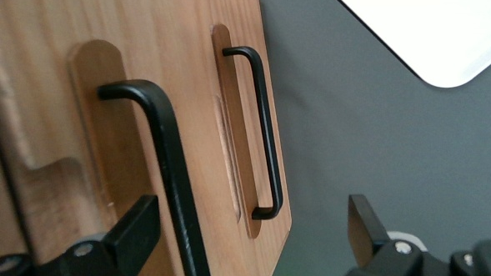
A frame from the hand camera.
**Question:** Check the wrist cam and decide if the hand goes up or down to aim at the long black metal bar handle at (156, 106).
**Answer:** Up

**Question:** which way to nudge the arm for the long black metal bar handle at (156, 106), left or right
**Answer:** Left

